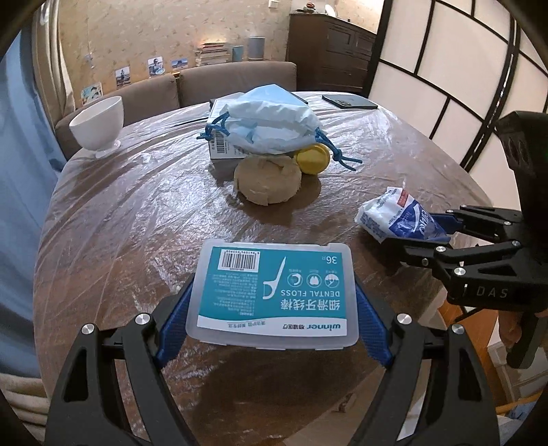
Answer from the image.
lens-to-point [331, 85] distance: 65.9 inches
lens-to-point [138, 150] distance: 9.4 inches
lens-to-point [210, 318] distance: 2.5 inches
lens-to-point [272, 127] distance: 6.3 inches
